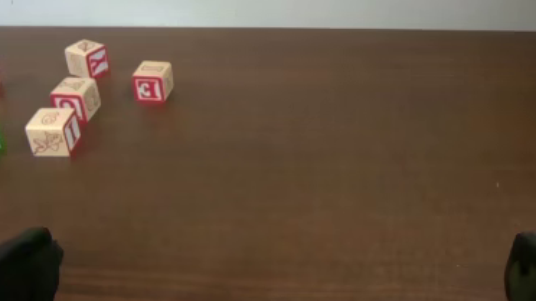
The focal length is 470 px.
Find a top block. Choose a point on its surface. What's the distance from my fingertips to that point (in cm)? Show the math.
Where the fingertips would meet: pixel (278, 253), depth ≈ 9.5 cm
Top block: pixel (87, 54), depth ≈ 48.7 cm
Forward = object depth - fingertip depth = 48.7 - 9.5 = 39.2 cm
Right of the fingertips ≈ -20.1 cm
Down from the fingertips ≈ -6.4 cm
Straight-line distance = √(forward² + right² + down²) = √(39.2² + (-20.1)² + (-6.4)²) = 44.5 cm
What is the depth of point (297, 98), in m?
0.475
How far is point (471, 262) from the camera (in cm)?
30.0
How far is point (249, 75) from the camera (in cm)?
51.4
